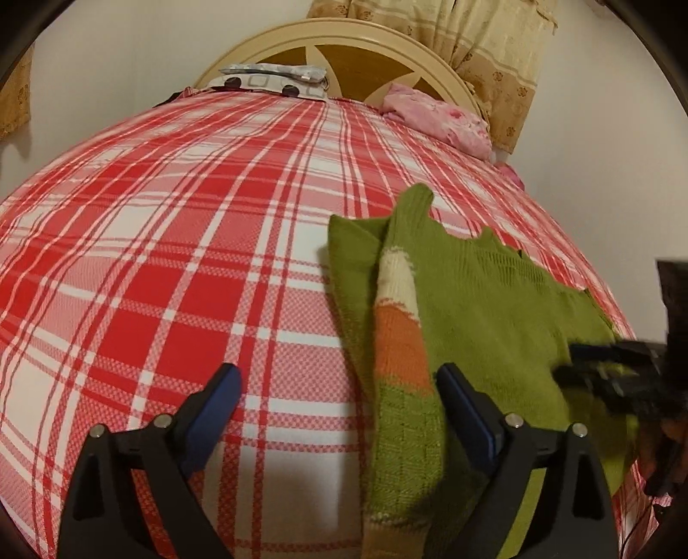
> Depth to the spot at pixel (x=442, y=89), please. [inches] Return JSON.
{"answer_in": 43.1}
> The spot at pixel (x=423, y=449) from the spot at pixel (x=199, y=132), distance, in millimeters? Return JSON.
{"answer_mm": 498}
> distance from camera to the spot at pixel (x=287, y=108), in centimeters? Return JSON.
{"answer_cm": 63.5}
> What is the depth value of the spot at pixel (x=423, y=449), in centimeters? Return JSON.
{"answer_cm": 8.2}
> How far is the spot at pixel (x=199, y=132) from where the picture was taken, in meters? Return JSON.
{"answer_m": 0.343}
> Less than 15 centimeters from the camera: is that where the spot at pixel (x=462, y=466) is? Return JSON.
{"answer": true}
